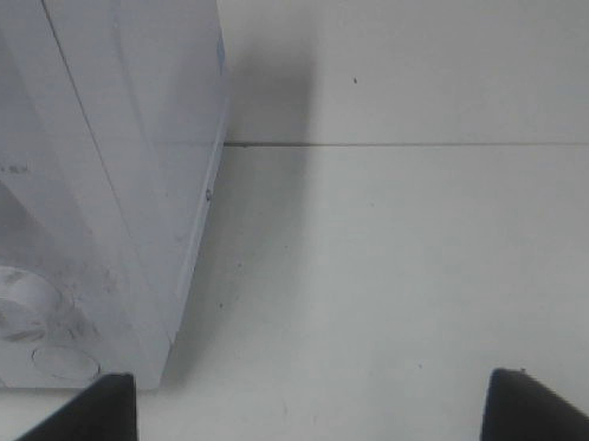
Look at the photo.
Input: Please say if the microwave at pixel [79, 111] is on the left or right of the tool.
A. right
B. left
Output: B. left
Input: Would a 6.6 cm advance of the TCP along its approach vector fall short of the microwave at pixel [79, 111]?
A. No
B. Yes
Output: B. Yes
